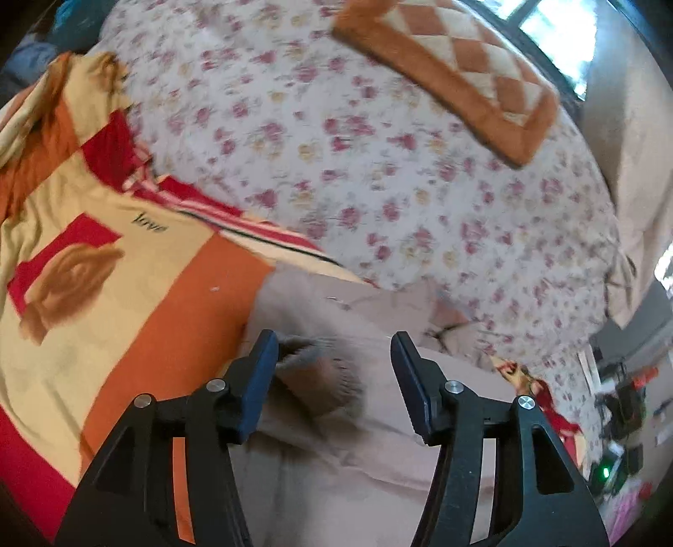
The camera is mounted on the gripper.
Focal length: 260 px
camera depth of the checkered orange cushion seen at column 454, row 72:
0.272 metres
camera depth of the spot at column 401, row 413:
0.223 metres
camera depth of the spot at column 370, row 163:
0.336 metres
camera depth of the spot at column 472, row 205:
0.371 metres
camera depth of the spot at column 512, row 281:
0.413 metres
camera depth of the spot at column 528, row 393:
0.415 metres
